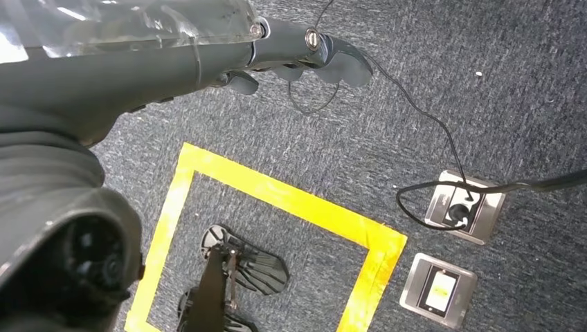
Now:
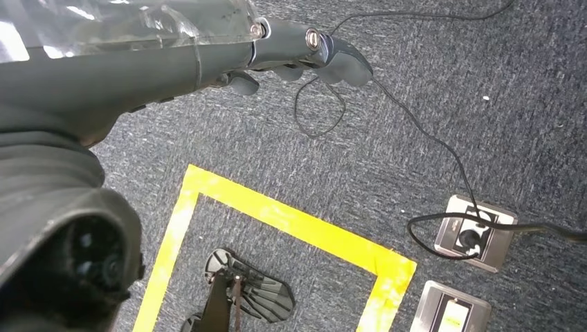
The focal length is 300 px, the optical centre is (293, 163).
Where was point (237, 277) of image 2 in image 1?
[232, 251]
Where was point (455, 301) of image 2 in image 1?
[443, 272]
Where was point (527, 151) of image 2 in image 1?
[517, 126]
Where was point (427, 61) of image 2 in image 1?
[421, 37]
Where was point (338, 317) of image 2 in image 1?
[330, 289]
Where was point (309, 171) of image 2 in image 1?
[303, 148]
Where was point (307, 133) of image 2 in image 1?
[301, 110]
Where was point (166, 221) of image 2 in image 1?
[162, 199]
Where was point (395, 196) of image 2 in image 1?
[387, 171]
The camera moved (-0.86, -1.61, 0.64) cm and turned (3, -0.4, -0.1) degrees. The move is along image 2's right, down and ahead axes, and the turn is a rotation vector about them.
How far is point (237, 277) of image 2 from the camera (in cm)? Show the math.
In image 1: (232, 251)
Lens distortion: small
Without the rotation = (232, 251) rotated by (-3, 0.4, 0.1) degrees = (233, 268)
Shift in y = 268 − 277 = -9 px, too small to triangulate
Depth ≈ 61.8 cm
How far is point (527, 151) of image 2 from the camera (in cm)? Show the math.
In image 1: (517, 126)
Lens distortion: small
Without the rotation = (517, 126) rotated by (-3, 0.4, 0.1) degrees = (519, 142)
Shift in y = 142 − 151 = -9 px, too small to triangulate
Depth ≈ 51.3 cm
